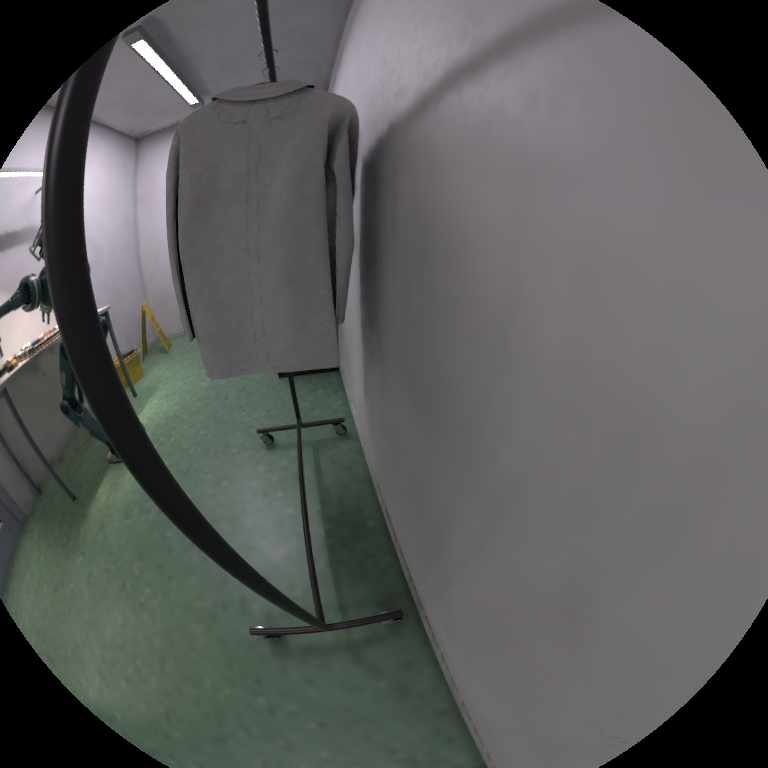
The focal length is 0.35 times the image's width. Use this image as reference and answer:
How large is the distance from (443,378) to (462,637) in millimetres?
541

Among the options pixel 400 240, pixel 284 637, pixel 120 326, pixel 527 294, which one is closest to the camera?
pixel 527 294

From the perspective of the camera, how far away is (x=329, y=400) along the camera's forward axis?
5.359ft

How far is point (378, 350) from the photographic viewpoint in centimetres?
74.9

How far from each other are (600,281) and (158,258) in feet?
12.35

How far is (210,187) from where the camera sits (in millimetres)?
411

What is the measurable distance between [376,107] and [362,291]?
2.012 feet

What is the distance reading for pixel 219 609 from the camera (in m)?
0.55

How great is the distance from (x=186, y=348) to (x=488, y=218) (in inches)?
122.88

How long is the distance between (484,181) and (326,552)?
107.7 centimetres

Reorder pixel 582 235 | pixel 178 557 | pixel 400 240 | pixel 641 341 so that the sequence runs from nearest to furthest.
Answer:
1. pixel 641 341
2. pixel 582 235
3. pixel 400 240
4. pixel 178 557

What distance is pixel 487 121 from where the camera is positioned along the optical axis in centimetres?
16.4

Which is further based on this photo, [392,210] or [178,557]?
[178,557]

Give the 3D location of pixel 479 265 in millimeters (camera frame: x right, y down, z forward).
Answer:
(104, -129, 256)

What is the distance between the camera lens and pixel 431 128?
260mm

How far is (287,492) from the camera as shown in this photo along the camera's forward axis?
1.04m

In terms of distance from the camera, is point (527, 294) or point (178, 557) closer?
point (527, 294)

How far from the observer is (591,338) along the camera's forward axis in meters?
0.14

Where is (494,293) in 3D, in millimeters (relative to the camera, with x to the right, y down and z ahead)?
(112, -92, 242)

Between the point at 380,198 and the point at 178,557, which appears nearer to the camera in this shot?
the point at 380,198

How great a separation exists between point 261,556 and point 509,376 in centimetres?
101.5

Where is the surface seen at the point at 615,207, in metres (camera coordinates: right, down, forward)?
(0.147, -0.112, 0.094)

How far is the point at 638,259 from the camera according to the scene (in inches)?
3.66
